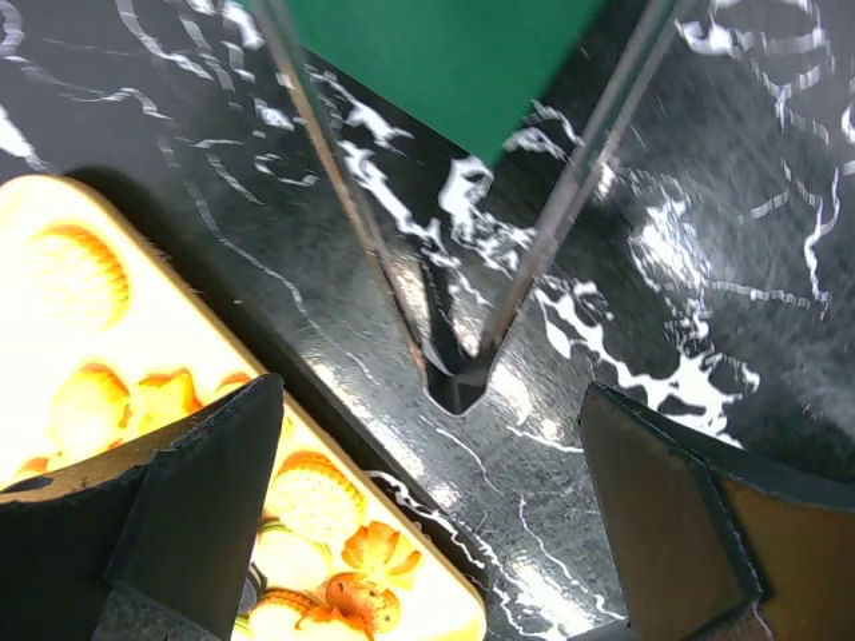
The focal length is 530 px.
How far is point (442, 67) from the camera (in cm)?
16.7
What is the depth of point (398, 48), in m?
0.167
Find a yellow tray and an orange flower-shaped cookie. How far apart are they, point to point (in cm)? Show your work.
Yellow tray: pixel (167, 333), depth ≈ 23.9 cm
Orange flower-shaped cookie: pixel (384, 560), depth ≈ 25.7 cm
Gap in the image plane ≈ 14.9 cm
Depth gap = 25.7 − 23.9 = 1.8 cm
Total distance = √(gap in the image plane² + depth gap²) = √(14.9² + 1.8²) = 15.0 cm
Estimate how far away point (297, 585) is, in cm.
28.9
